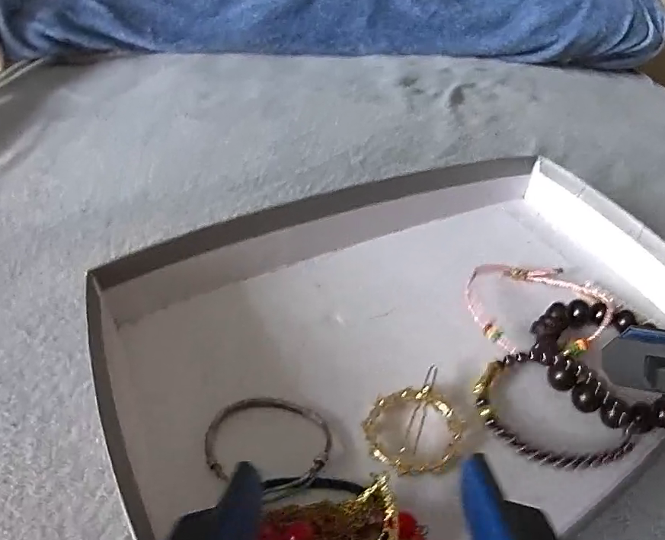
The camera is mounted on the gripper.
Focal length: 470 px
The surface at (600, 233) appears at a camera distance of 0.270 m.
In the real scene, the surface at (23, 523) and the surface at (642, 247) are separated by 0.350 m, point to point.
Of the pair the surface at (343, 174) and the surface at (328, 23), the one farther out is the surface at (328, 23).
In camera coordinates, the surface at (330, 129) has a depth of 0.399 m.
Looking at the surface at (149, 43) and the surface at (23, 523), what sits nearer the lens is the surface at (23, 523).
